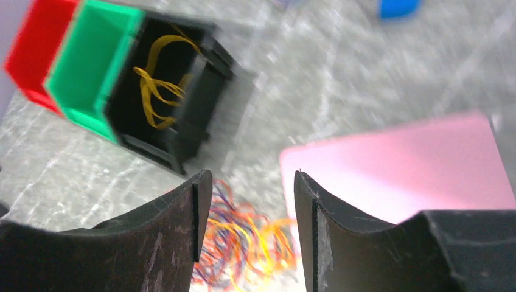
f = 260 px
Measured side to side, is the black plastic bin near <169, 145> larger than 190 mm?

No.

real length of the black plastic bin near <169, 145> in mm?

187

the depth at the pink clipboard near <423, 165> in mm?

274

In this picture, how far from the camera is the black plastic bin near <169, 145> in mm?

298

